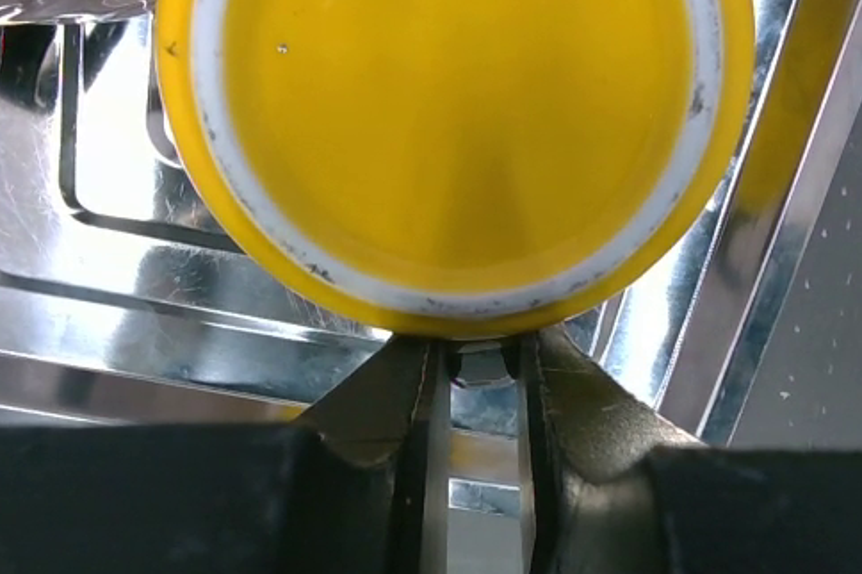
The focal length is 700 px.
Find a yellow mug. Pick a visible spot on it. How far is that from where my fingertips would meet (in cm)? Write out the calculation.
Where the fingertips would meet: at (485, 304), depth ≈ 14.9 cm
Yellow mug: at (455, 18), depth ≈ 8.9 cm
Ahead = object depth - fingertip depth = 8.9 - 14.9 = -6.0 cm
Right of the fingertips ≈ -0.4 cm
Down from the fingertips ≈ -4.4 cm
Distance = √(ahead² + right² + down²) = √((-6.0)² + (-0.4)² + (-4.4)²) = 7.5 cm
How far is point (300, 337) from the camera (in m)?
0.197
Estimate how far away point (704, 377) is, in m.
0.201
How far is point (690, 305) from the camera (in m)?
0.197
